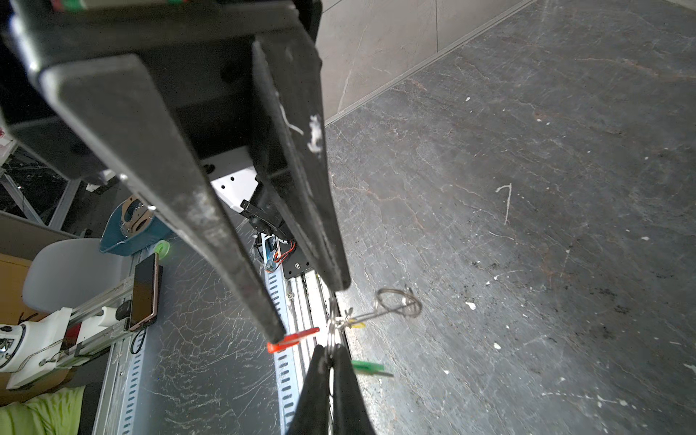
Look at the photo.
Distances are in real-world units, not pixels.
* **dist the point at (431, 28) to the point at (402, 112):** 238 millimetres.
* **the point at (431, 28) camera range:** 602 millimetres.
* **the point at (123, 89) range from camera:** 57 millimetres.
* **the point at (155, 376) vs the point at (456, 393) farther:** The point at (155, 376).
